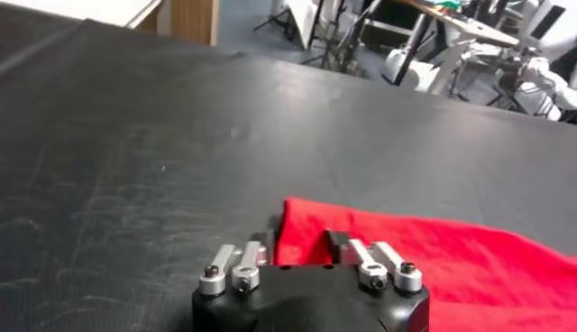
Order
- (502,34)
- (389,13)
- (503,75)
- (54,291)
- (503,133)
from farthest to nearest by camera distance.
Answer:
(389,13), (503,75), (502,34), (503,133), (54,291)

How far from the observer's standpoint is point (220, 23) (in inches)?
115.36

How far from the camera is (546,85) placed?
4.717 feet

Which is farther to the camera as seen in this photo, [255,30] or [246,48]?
[255,30]

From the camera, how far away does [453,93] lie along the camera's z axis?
294.4 cm

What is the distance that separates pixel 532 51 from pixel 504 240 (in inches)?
62.04

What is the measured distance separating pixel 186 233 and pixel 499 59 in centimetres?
170.7

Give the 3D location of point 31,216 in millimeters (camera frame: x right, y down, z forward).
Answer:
(-170, 33, 194)

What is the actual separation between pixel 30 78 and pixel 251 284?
0.328m

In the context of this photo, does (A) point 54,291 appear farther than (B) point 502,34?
No

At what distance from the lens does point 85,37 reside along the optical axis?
0.396 m

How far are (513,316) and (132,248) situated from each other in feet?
0.864

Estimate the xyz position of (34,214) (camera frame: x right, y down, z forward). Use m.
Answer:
(-0.170, 0.032, 0.196)

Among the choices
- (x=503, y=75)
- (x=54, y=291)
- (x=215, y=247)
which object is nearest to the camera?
(x=54, y=291)

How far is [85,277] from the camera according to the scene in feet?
0.572

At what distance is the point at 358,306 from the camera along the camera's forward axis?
0.139m

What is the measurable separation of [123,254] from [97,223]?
0.106ft

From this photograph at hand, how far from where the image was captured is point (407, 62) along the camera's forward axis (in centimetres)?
221.7

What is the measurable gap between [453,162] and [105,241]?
39.7cm

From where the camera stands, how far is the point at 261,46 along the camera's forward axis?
2.707 meters

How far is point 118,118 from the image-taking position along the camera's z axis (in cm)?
29.0

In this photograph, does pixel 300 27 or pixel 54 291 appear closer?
pixel 54 291

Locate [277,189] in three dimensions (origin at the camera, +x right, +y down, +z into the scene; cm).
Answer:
(-1.1, 2.1, 27.2)
